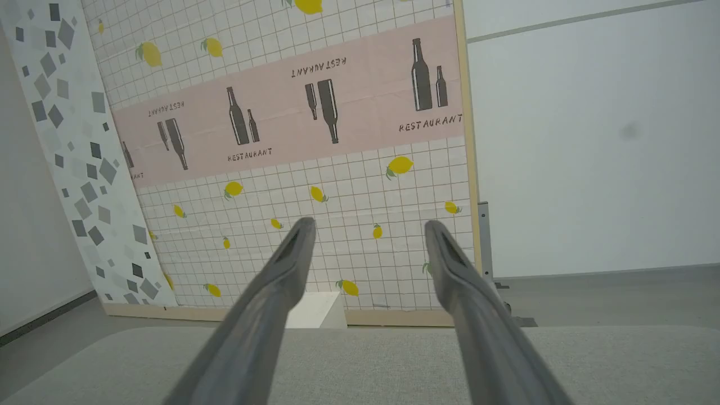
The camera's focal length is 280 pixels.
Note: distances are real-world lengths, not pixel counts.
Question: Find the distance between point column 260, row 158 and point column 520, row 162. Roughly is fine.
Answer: Somewhere around 853 mm.

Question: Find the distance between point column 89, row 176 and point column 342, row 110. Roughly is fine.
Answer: Somewhere around 1170 mm.

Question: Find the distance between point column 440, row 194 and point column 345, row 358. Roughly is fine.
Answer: Somewhere around 548 mm.

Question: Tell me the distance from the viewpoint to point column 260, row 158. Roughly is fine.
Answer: The depth is 927 mm.

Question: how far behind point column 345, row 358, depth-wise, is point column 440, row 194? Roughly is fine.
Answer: Roughly 425 mm.

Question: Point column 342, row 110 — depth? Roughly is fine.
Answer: Approximately 823 mm.

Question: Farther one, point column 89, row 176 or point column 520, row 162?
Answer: Point column 89, row 176 is further away.

